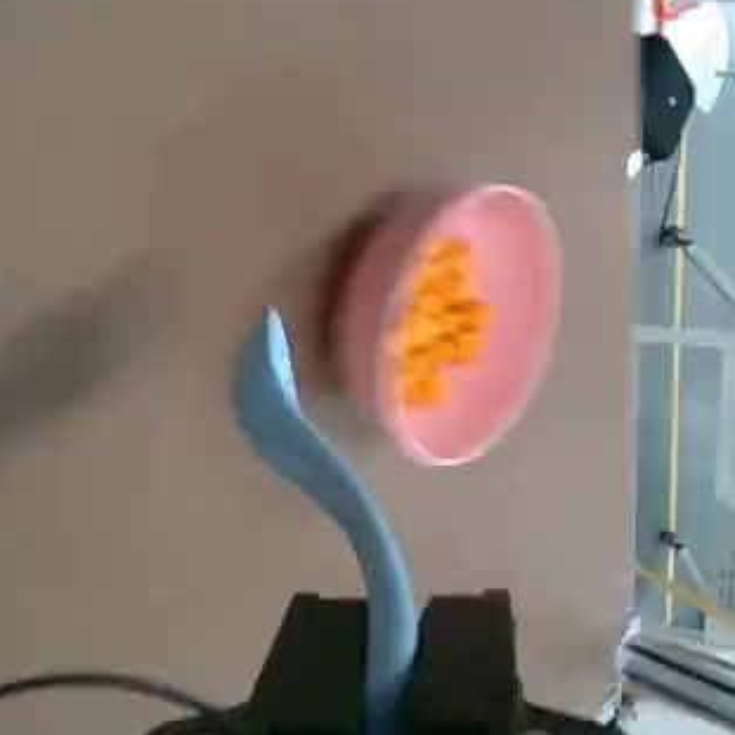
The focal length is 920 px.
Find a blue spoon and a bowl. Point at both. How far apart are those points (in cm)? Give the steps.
Blue spoon: at (391, 648), depth ≈ 12.5 cm
Bowl: at (502, 225), depth ≈ 45.7 cm
Offset across the image ≈ 10.8 cm
Depth offset = 45.7 - 12.5 = 33.2 cm
Distance = √(offset across the image² + depth offset²) = √(10.8² + 33.2²) = 34.9 cm
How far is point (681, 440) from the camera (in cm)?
336.5
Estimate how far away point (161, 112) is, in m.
0.318
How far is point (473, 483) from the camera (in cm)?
58.3
